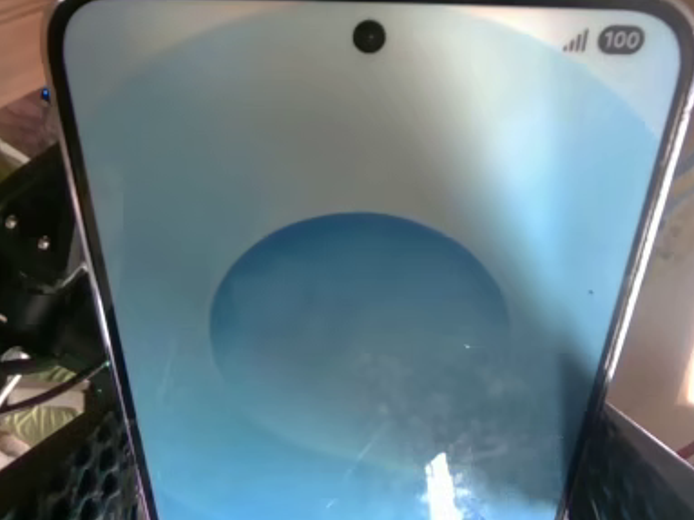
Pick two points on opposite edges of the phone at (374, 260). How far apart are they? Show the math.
True size ≈ 7.0 cm
Edge pixels: (89, 260), (644, 260)
Size in the image = 644 - 89 = 555 px
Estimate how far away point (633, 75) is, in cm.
6.2
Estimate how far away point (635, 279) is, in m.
0.074
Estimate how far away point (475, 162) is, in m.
0.067
